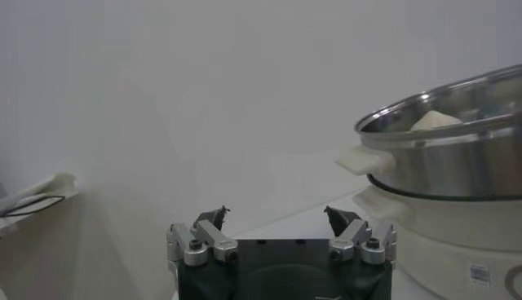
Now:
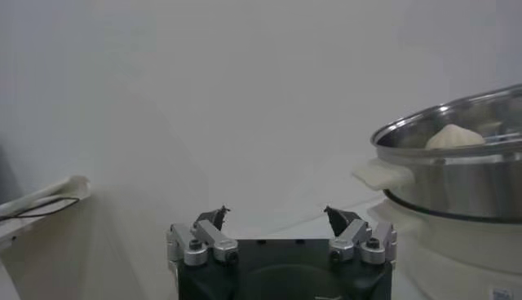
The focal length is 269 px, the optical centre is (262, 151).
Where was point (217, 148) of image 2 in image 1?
[205, 142]
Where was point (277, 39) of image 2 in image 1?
[263, 31]
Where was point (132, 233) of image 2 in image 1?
[122, 230]
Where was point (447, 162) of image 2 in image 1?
[427, 144]
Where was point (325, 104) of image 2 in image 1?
[312, 96]
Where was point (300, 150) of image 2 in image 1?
[288, 142]
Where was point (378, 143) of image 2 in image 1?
[361, 130]
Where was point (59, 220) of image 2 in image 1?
[45, 219]
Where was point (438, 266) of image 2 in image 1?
[421, 248]
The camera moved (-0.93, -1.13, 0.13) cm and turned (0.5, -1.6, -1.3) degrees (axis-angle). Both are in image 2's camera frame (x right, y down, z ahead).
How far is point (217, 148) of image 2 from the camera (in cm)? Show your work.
In image 1: (205, 142)
Lens distortion: small
Without the rotation = (205, 142) rotated by (-0.5, 1.6, 1.3) degrees = (213, 143)
Disparity in y = 143 - 148 = -5 px, too small to triangulate
Depth ≈ 67.4 cm
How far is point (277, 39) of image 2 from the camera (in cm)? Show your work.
In image 1: (263, 31)
Lens distortion: small
Without the rotation = (263, 31) rotated by (-0.5, 1.6, 1.3) degrees = (273, 34)
Disparity in y = 34 - 39 = -5 px, too small to triangulate
Depth ≈ 62.8 cm
